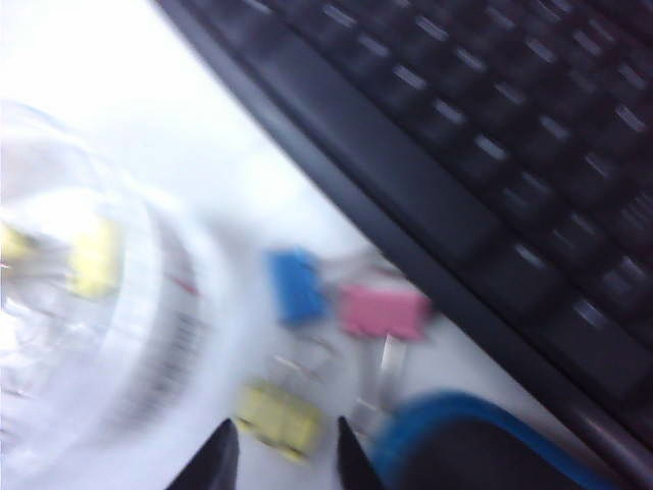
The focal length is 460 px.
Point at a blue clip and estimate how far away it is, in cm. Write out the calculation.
Pixel: (297, 287)
Edges: (289, 249), (307, 325)
Size in the image = sqrt((307 - 289)**2 + (325 - 249)**2) = 78 px
True size ~ 2.7 cm
Distance from the camera = focal length * true size / size in the image = 460 * 2.7 / 78 = 15.9 cm
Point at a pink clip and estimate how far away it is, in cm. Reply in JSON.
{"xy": [385, 311], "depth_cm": 15.3}
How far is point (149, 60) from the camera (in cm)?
20.0
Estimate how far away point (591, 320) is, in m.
0.136
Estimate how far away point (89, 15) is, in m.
0.209
